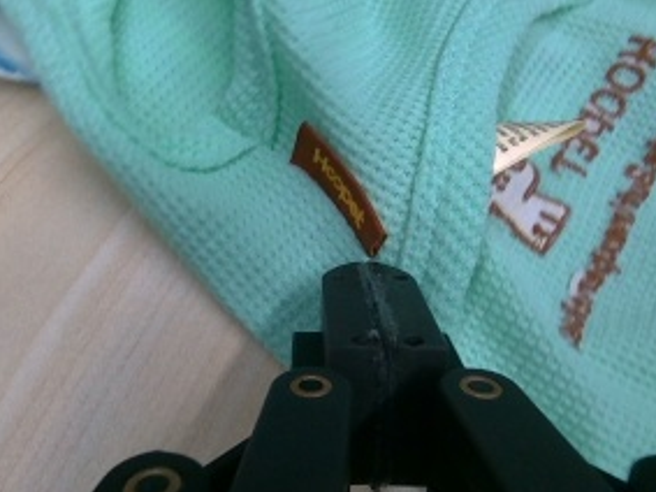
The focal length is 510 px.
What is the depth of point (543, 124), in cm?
11.7
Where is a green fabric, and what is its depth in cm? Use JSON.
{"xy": [188, 77], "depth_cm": 10.6}
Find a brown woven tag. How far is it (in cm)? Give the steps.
Location: (314, 156)
Edge pixels: (296, 137), (383, 241)
Size in pixels = √((383 − 296)² + (241 − 137)²) = 136 px
Physical size ≈ 2.9 cm
Distance = focal length × physical size / size in pixels = 510 × 2.9 / 136 = 10.9 cm
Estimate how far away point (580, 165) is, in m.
0.114
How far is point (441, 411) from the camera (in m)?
0.070
